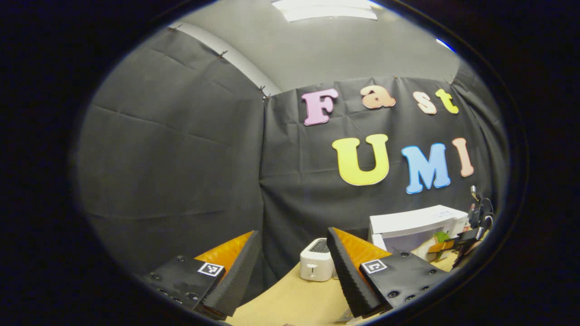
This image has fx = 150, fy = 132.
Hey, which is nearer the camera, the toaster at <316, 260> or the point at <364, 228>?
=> The toaster at <316, 260>.
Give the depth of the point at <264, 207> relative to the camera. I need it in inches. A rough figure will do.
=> 37 inches.
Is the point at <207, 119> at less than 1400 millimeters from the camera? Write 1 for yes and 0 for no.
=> 1
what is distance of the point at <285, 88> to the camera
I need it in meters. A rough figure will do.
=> 2.66 meters.
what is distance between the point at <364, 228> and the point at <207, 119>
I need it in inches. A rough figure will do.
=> 44 inches.
